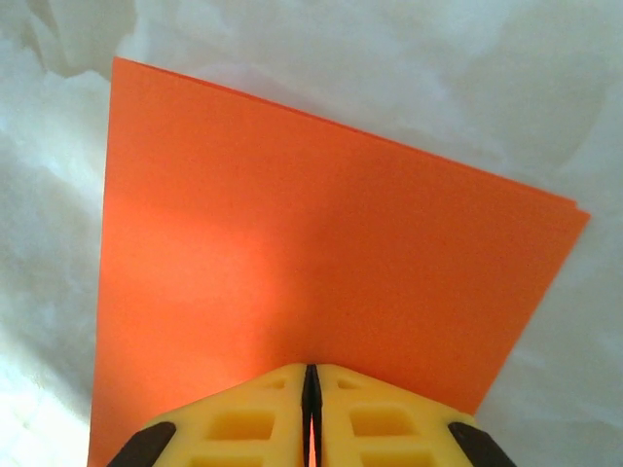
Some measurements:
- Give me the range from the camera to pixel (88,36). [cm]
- 9.7 cm.
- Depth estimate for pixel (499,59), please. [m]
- 0.063 m.
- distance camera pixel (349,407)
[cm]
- 6.9 cm.
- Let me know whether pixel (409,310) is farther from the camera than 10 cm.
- No.
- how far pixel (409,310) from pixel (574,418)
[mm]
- 36 mm.
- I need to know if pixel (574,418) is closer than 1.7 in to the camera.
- No.
